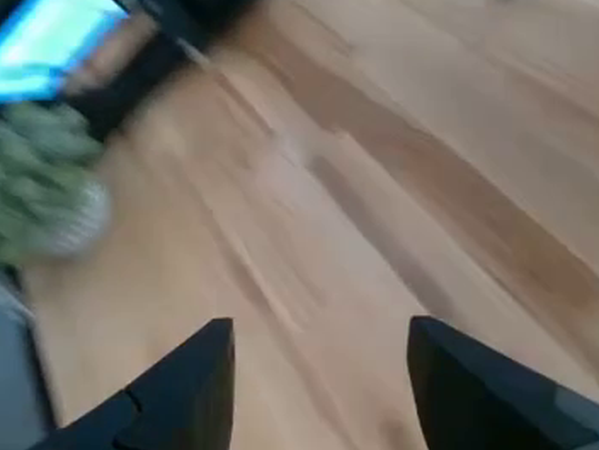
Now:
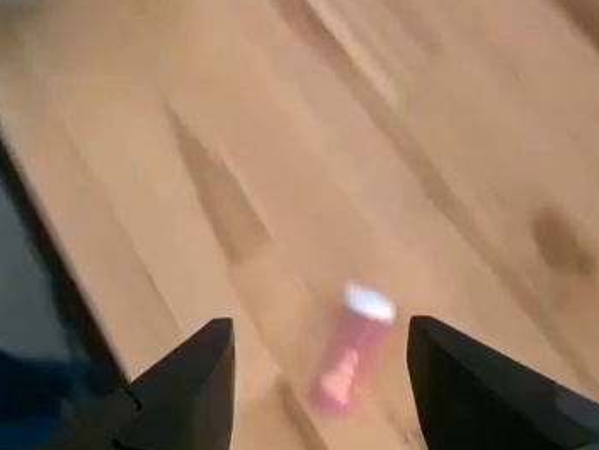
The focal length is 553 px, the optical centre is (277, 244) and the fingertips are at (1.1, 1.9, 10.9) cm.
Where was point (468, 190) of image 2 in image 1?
[341, 402]
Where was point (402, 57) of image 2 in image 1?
[302, 304]
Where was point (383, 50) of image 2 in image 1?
[289, 298]
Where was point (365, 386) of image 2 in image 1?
out of view
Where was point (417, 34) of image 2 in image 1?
[313, 292]
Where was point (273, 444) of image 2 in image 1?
out of view
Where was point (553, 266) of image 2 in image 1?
out of view
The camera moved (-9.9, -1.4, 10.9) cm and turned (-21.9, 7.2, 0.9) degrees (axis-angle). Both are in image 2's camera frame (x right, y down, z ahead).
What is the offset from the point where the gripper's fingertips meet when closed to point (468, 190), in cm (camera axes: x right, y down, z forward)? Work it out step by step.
In image 1: (341, 402)
Lens distortion: small
Without the rotation = (341, 402) rotated by (21.9, -7.2, -0.9) degrees = (270, 185)
Parallax in x = 270 - 468 = -198 px
Pixels from centre = 270 - 277 = -7 px
Depth = (focal length * move right - pixels from centre * move ahead) / parallax = (553 * (-9.9) - (-7) * 10.9) / (-198) = (-5474.7 - (-76.3)) / (-198) = -5398.4 / (-198) = 27.3 cm
Right of the camera = (x - centre x) * depth / focal length = (468 - 277) * 27.3 / 553 = 9.4 cm
Down from the camera = (y - centre y) * depth / focal length = (190 - 244) * 27.3 / 553 = -2.7 cm
From the fingertips = (right, down, depth) - fingertips = (9.4, -2.7, 27.3) - (1.1, 1.9, 10.9) = (8.3, -4.6, 16.4) cm
Is that point where the fingertips would close? no
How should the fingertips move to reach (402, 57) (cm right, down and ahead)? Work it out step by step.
In image 1: (302, 304)
Lens distortion: small
Without the rotation = (302, 304) rotated by (21.9, -7.2, -0.9) degrees = (230, 88)
Parallax in x = 230 - 402 = -172 px
Pixels from centre = 230 - 277 = -47 px
Depth = (focal length * move right - pixels from centre * move ahead) / parallax = (553 * (-9.9) - (-47) * 10.9) / (-172) = (-5474.7 - (-512.3)) / (-172) = -4962.4 / (-172) = 28.9 cm
Right of the camera = (x - centre x) * depth / focal length = (402 - 277) * 28.9 / 553 = 6.5 cm
Down from the camera = (y - centre y) * depth / focal length = (57 - 244) * 28.9 / 553 = -9.8 cm
From the fingertips = (right, down, depth) - fingertips = (6.5, -9.8, 28.9) - (1.1, 1.9, 10.9) = (5.4, -11.7, 18.0) cm
Is that point where the fingertips would close? no
